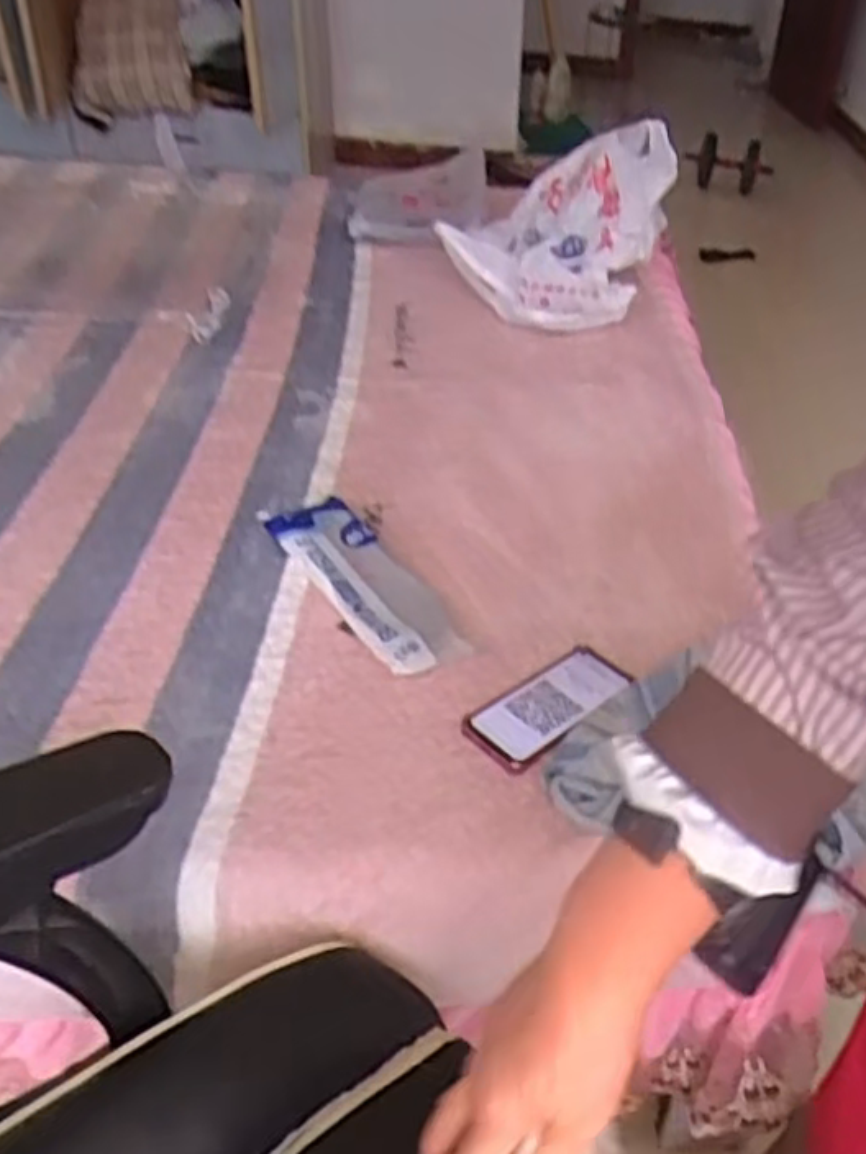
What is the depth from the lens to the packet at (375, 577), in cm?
106.3
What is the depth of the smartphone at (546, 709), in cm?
94.5
